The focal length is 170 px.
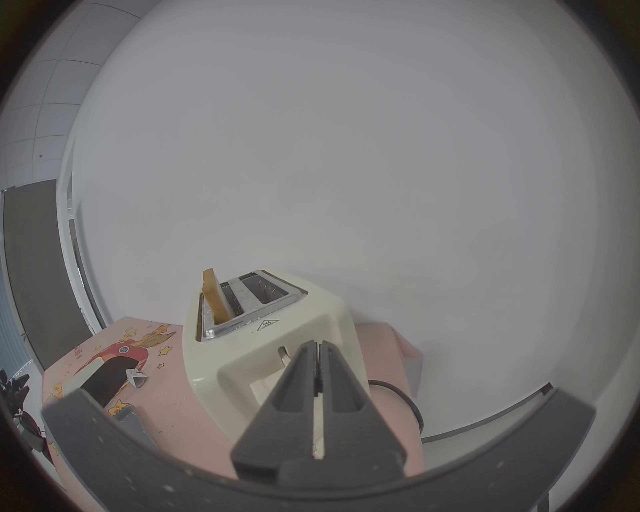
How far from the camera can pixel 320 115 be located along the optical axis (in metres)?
0.235

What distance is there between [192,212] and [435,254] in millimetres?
484

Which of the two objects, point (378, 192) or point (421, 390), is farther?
point (421, 390)

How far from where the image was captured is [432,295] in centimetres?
28.0

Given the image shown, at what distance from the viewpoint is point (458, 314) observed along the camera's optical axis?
0.277 metres

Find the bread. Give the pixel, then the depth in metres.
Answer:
(212, 297), 0.126 metres

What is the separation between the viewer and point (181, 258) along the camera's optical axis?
0.355 m

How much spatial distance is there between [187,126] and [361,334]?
579 millimetres

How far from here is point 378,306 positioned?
0.999 feet

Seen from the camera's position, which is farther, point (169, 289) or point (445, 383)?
point (169, 289)

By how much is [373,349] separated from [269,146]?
382 mm

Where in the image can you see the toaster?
(267, 332)

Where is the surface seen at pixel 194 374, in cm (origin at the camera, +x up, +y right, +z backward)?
(-6.3, -6.6, -6.7)

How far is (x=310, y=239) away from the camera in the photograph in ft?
0.949

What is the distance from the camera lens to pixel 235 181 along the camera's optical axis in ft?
0.939

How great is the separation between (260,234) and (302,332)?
23.8 cm

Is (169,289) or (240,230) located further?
(169,289)

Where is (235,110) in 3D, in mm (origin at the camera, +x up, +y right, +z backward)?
(280, -163, -252)

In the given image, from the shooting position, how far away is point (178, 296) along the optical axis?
0.393 metres
